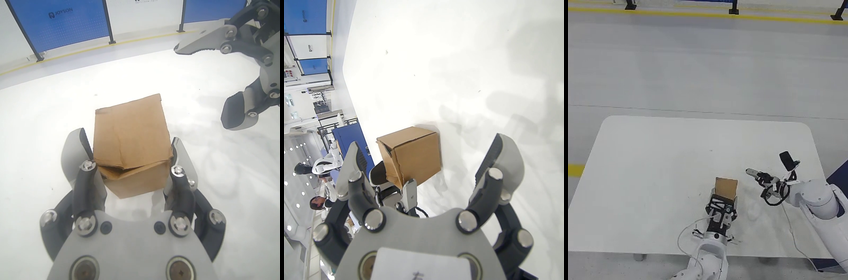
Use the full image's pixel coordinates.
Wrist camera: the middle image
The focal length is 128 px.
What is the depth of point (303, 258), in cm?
334.5
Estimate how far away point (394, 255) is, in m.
0.043
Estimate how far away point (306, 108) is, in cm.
502.4
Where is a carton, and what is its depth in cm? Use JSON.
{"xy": [415, 156], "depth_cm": 20.0}
